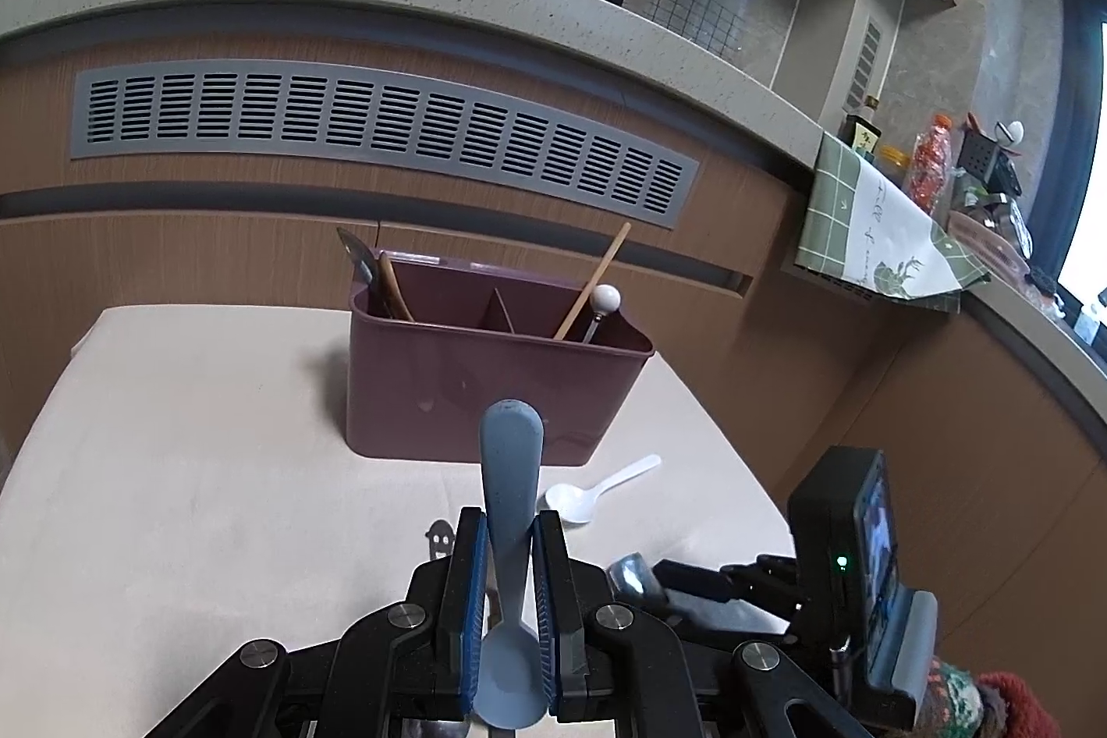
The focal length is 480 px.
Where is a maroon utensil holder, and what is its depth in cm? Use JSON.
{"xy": [424, 381], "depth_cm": 26.8}
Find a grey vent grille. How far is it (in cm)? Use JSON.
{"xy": [238, 106], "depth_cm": 28.1}
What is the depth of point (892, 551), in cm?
15.4
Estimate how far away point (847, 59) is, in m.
0.686
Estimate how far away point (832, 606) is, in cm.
13.6
